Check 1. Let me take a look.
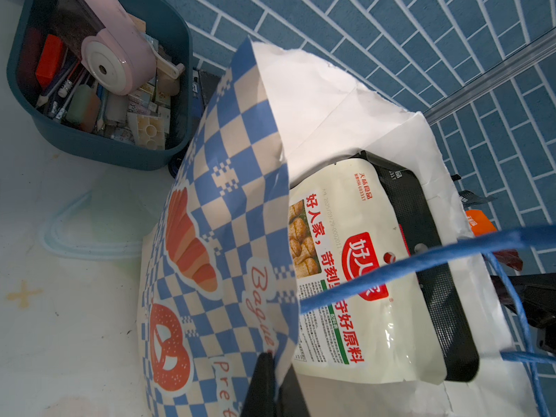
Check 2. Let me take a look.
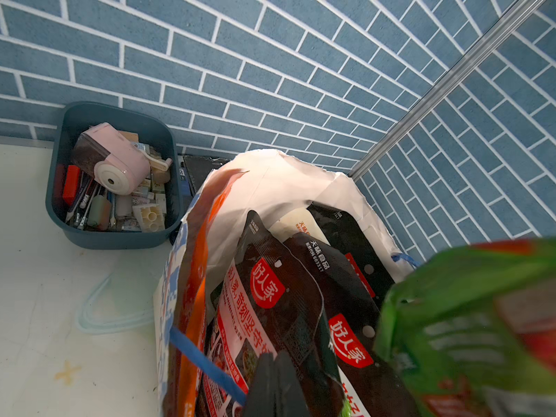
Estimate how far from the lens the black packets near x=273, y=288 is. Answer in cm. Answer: 18.1 cm.
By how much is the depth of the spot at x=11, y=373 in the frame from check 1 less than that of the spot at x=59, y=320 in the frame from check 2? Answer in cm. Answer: 8.5 cm.
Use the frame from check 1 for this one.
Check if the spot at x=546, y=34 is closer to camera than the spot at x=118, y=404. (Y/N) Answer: N.
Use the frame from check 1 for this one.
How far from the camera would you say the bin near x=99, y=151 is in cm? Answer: 26.1 cm.
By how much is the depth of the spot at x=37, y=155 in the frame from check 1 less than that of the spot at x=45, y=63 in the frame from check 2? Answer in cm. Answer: 7.8 cm.
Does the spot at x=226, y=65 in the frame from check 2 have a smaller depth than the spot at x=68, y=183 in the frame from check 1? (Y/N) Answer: N.
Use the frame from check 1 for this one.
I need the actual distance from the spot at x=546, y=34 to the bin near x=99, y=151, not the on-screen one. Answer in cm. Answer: 86.2 cm.
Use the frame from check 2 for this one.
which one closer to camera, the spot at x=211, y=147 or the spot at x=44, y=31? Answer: The spot at x=44, y=31.
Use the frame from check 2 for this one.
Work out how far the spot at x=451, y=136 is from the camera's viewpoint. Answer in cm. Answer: 67.8 cm.
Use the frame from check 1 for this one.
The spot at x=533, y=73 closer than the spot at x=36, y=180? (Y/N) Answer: N.
